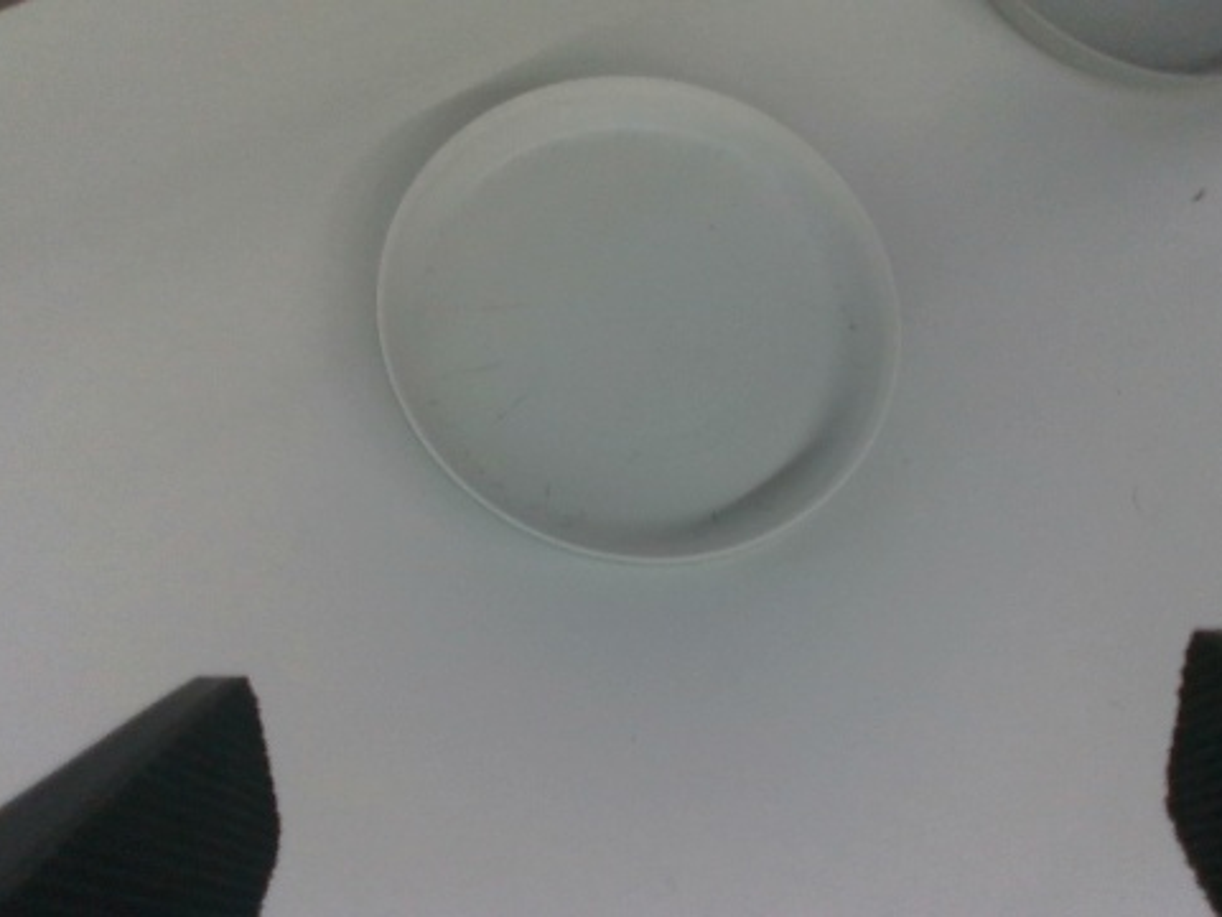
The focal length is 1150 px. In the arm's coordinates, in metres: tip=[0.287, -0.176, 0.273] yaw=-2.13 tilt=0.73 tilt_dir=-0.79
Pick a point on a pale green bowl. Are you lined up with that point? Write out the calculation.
Pale green bowl: at (637, 314)
Spot straight below the gripper: (531, 824)
Gap right in the image ≈ 0.037 m
Gap up in the image ≈ 0.177 m
Image right, in the arm's axes = (cos(yaw), sin(yaw)) = (cos(-2.13), sin(-2.13)) = (-0.531, -0.848)
Image up, in the arm's axes = (-sin(yaw), cos(yaw)) = (0.848, -0.531)
Move = gap right × image right + gap up × image up = 0.037 × (-0.531, -0.848) + 0.177 × (0.848, -0.531) = (0.130, -0.125) m
Goal = tip + move = (0.287, -0.176) + (0.130, -0.125) = (0.417, -0.301) m
Distance to move = √(0.130² + (-0.125)²) = 0.180 m
Lined up (within 0.02 m)? 0.180 ≥ 0.02, so no
